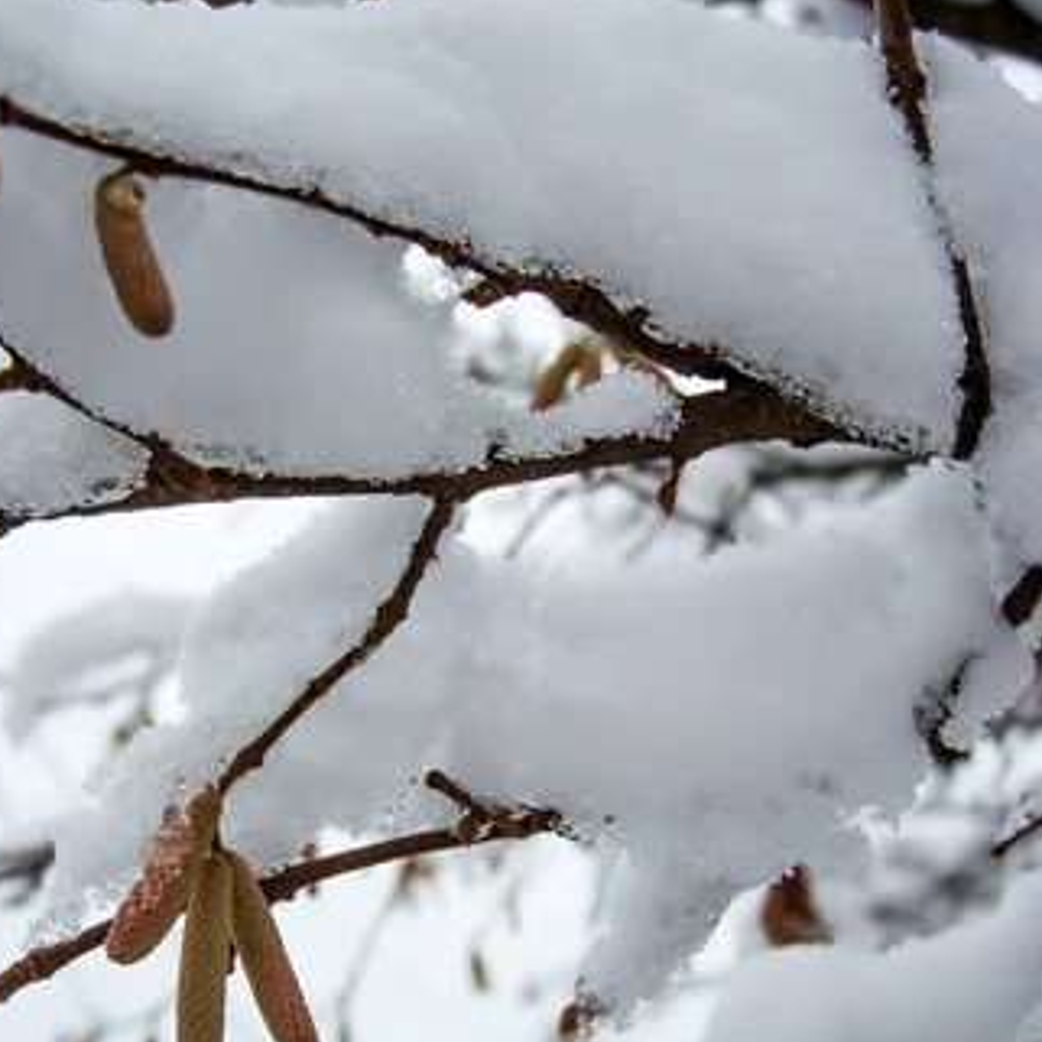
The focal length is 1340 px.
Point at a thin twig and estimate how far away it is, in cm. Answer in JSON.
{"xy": [355, 650], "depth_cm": 14.5}
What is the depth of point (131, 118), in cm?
11.4
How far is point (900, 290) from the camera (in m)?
0.148
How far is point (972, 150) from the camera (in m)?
0.153
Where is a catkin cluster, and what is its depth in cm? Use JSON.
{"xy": [212, 942], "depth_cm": 12.5}
